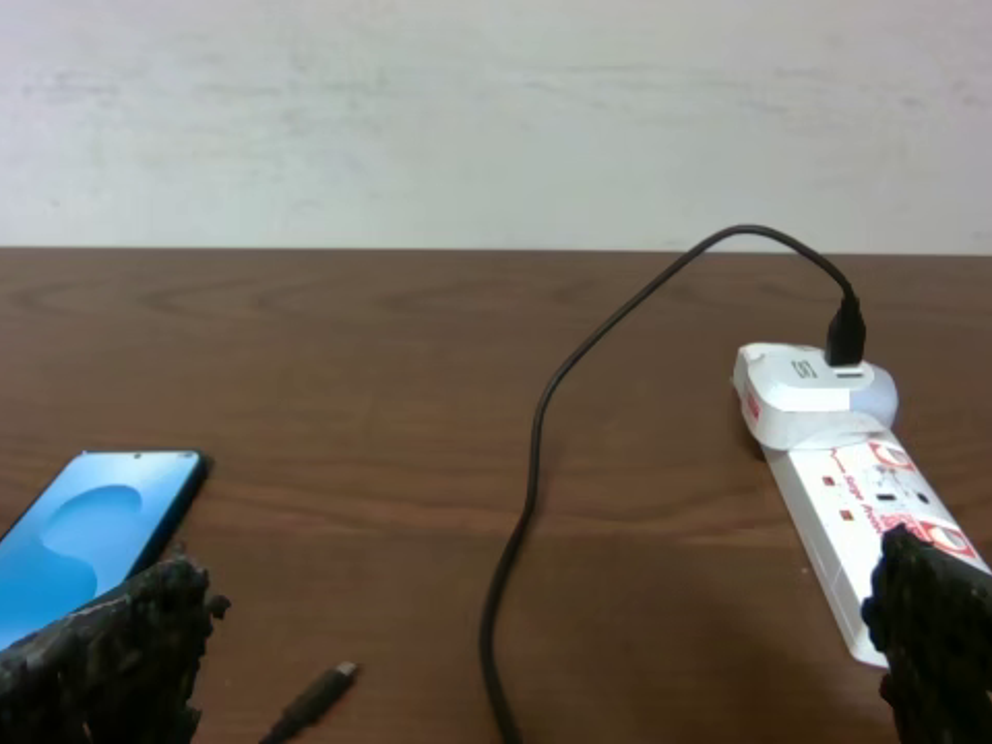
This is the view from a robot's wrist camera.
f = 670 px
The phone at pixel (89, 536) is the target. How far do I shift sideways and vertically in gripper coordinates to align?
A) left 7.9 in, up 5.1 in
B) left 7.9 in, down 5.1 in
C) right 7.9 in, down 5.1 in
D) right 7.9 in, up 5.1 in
B

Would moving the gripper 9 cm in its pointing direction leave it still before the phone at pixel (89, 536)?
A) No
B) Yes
B

